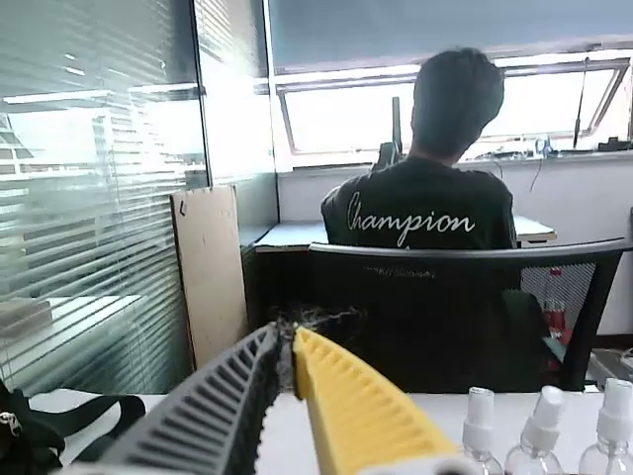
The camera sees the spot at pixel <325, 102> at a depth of 195 centimeters.
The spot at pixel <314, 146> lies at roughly 200 centimeters from the camera.
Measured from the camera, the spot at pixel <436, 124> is 86 centimeters away.
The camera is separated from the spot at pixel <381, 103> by 193 centimeters.
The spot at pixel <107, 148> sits 75 centimeters from the camera.
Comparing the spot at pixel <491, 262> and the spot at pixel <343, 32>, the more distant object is the spot at pixel <343, 32>.
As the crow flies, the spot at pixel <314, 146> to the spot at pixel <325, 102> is 20 centimeters.
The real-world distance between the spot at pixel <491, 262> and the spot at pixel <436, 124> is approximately 34 centimeters.
